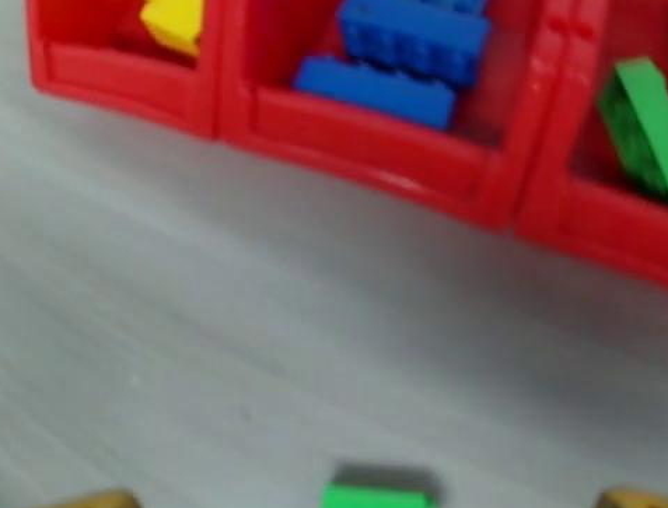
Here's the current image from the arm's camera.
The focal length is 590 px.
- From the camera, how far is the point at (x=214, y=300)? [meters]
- Roughly 0.247 meters.
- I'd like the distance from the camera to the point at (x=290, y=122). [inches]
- 8.6 inches from the camera.
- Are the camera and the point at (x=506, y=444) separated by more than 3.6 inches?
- yep
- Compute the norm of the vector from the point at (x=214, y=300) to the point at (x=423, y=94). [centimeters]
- Straight line: 12.1 centimeters.
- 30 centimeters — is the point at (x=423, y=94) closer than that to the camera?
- yep
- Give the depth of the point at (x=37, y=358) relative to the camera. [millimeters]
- Approximately 253 millimeters.
